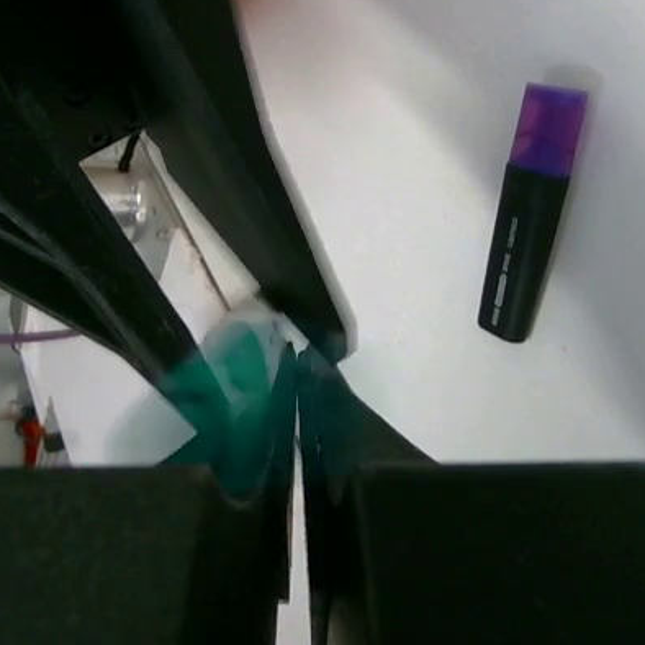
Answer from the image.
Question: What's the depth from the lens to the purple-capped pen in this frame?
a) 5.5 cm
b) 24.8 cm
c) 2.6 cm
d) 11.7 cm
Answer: b

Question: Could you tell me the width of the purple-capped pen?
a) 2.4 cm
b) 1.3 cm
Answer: a

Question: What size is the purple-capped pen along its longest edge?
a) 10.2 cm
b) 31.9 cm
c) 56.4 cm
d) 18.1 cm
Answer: a

